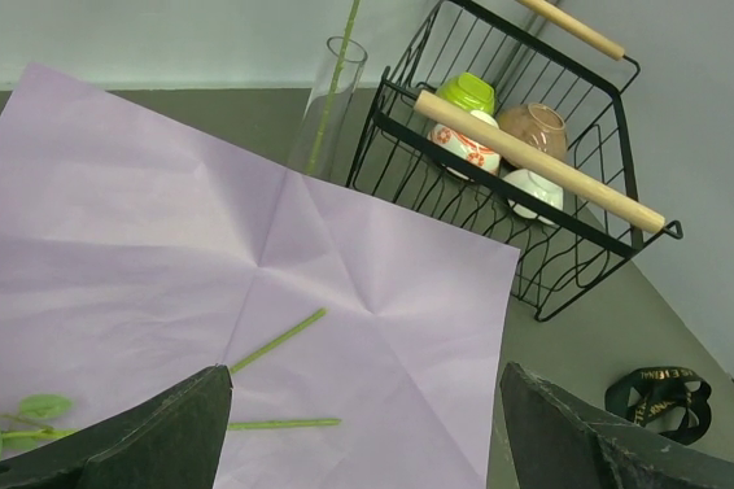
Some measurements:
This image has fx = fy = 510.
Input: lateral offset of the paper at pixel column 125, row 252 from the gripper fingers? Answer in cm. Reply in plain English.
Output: Should be 23 cm left.
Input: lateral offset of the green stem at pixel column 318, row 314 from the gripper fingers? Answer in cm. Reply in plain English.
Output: Should be 5 cm left.
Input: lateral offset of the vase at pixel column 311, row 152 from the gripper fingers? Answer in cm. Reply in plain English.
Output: Should be 5 cm left.
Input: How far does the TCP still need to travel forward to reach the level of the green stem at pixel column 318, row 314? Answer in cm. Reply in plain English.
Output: That'd be 25 cm.
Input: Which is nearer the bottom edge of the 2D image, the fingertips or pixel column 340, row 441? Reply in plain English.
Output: Pixel column 340, row 441 is nearer the bottom of the 2D image than the fingertips.
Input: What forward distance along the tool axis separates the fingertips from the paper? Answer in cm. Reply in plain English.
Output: 27 cm more.
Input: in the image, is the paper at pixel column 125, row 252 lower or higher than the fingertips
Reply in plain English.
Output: The paper at pixel column 125, row 252 is higher in the image.
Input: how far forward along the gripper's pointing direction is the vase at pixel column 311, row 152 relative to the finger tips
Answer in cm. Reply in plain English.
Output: 34 cm more.
